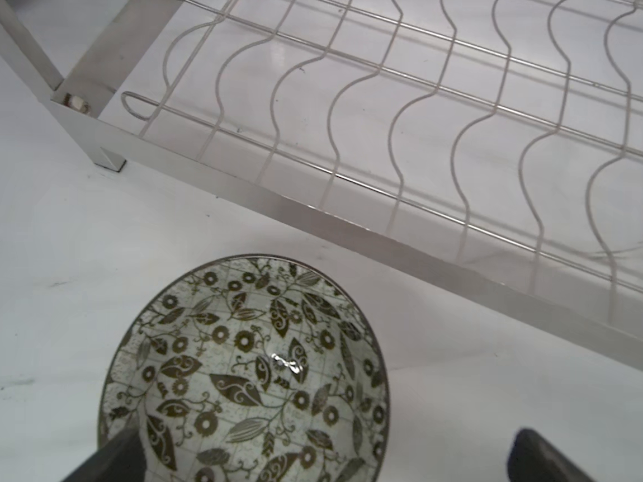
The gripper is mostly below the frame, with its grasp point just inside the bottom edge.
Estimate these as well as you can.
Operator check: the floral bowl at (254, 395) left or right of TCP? left
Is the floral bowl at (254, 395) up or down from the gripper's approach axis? down
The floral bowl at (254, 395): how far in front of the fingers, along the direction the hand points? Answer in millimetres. 81
